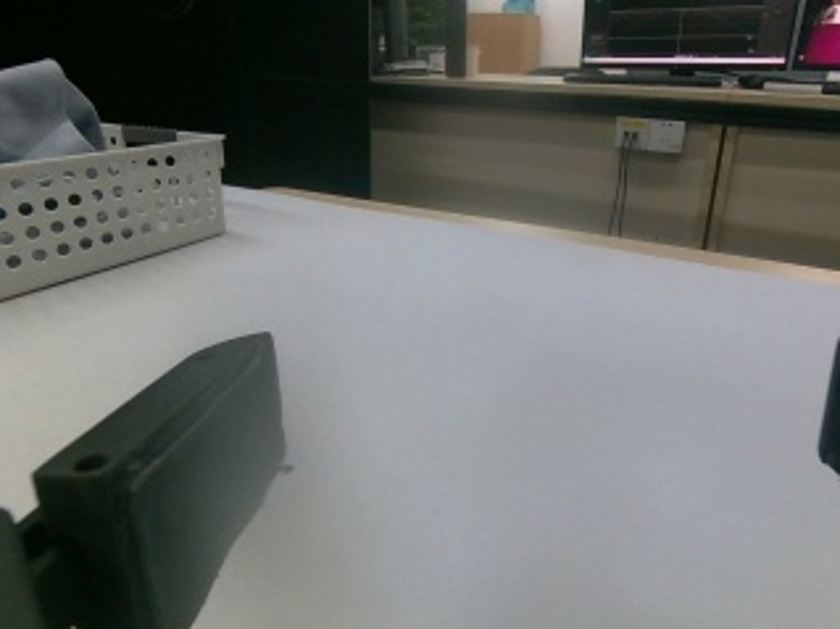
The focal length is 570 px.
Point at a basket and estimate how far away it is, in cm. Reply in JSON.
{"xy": [75, 209], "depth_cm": 38.6}
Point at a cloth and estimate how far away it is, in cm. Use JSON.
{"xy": [9, 117], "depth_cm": 40.3}
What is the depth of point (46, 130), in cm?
42.2
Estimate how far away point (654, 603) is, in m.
0.17
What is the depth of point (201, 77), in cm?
139.2
